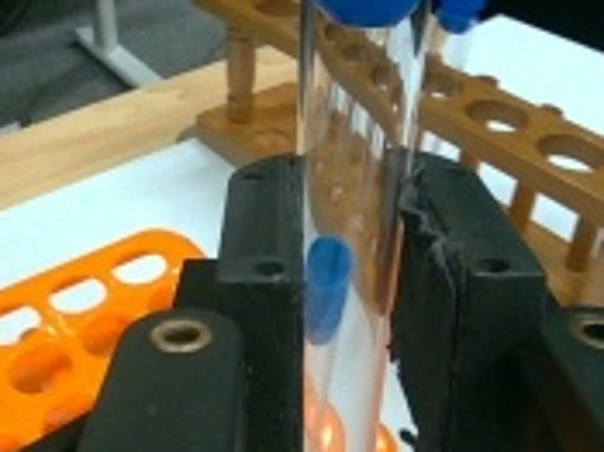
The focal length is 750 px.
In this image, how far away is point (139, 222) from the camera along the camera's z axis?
1.131ft

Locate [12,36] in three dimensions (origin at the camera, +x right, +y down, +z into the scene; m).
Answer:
(-0.757, -0.496, 1.908)

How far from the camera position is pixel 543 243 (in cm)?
32.2

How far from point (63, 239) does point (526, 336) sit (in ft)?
0.95

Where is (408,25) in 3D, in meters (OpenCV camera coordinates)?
(0.010, -0.018, 0.068)

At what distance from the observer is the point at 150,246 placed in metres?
0.26

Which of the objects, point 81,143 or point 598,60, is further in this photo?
point 598,60

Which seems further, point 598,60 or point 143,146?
point 598,60

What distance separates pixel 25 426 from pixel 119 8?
206.9 centimetres

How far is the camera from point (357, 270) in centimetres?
8.2

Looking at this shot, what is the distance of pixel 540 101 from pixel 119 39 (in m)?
1.67

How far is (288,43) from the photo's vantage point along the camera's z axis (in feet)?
1.02

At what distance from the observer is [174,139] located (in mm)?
440

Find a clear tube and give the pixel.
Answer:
(357, 212)

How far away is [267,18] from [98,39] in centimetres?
158.1

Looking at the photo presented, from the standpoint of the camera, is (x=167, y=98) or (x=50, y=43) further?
(x=50, y=43)

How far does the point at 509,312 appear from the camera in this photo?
0.07 m

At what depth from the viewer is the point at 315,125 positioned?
0.07 metres
